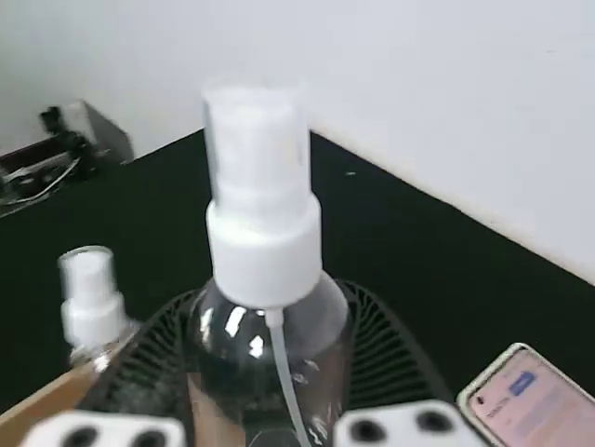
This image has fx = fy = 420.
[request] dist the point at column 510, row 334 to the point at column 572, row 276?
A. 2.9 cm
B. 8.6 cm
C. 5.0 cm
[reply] B.
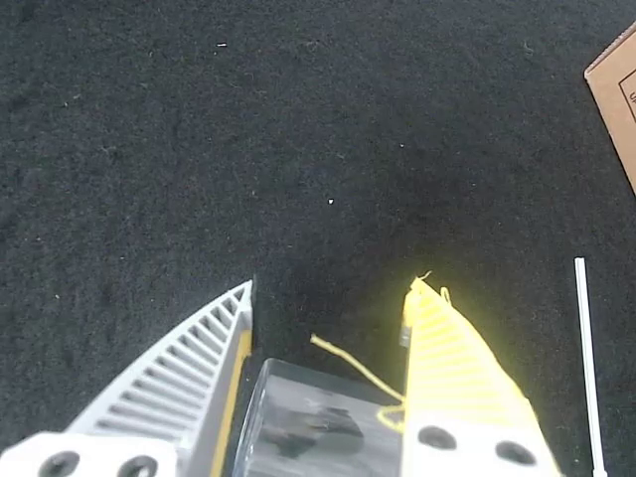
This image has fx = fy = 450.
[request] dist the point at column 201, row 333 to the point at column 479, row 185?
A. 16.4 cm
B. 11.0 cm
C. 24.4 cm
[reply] A.
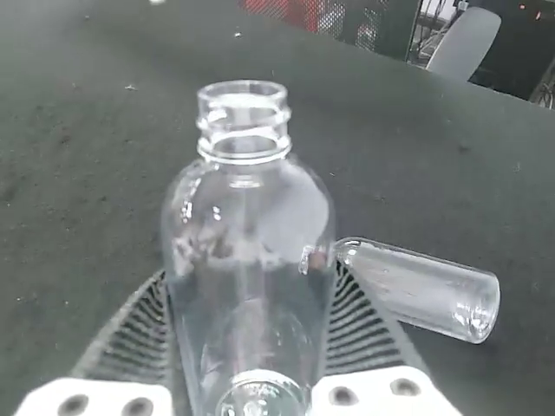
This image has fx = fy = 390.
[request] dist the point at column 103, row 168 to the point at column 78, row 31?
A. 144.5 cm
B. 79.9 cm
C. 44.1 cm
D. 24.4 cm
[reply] D.
